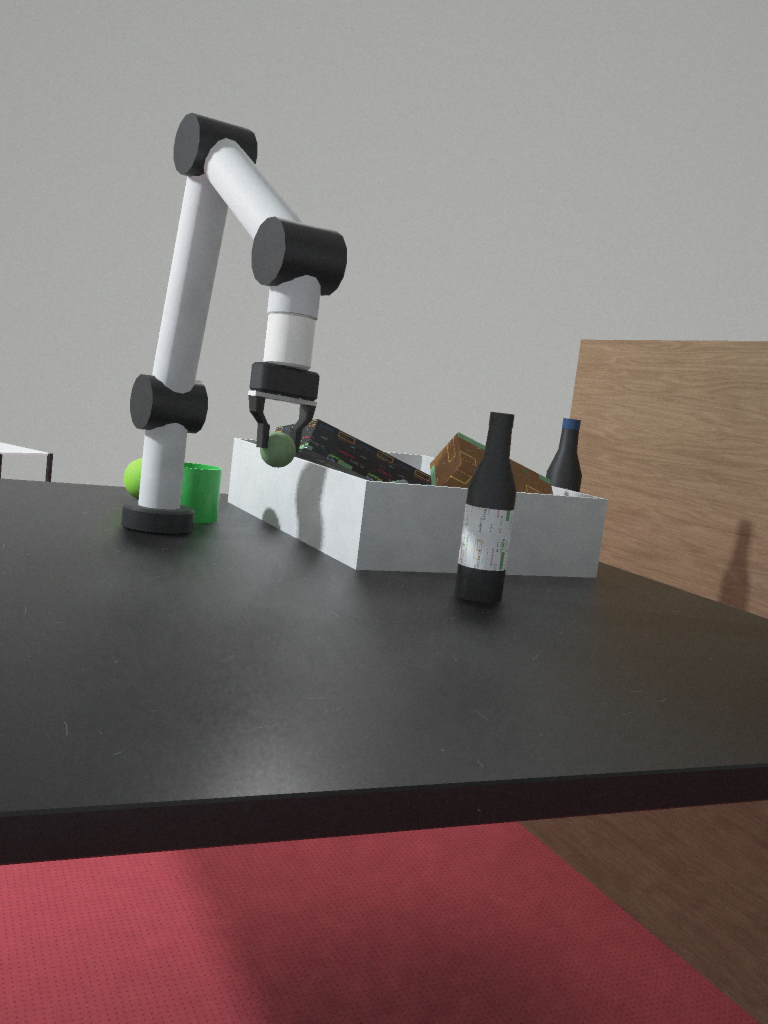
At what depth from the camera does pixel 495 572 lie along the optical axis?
122.2 cm

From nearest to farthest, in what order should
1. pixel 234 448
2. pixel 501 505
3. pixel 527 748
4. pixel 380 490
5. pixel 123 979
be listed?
1. pixel 527 748
2. pixel 501 505
3. pixel 380 490
4. pixel 123 979
5. pixel 234 448

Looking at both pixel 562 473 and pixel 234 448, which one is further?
pixel 234 448

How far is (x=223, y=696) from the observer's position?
0.75 m

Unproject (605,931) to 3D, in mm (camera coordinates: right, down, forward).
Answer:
(431, 816, 1943)

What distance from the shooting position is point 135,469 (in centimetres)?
172.3

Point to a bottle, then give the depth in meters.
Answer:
[488,518], 1.210 meters

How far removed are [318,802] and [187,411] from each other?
91.5 cm

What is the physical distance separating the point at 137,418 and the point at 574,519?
0.65 m

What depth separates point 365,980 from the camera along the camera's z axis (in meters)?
1.69

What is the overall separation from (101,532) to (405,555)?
423 millimetres

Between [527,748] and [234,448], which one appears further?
[234,448]

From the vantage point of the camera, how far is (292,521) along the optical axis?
5.117 ft

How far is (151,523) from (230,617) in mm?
461

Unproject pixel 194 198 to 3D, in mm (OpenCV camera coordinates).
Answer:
(-253, -419, 1336)

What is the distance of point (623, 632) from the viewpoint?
1.15 metres

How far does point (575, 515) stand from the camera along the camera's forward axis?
1.48 meters

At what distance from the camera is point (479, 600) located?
4.011 feet
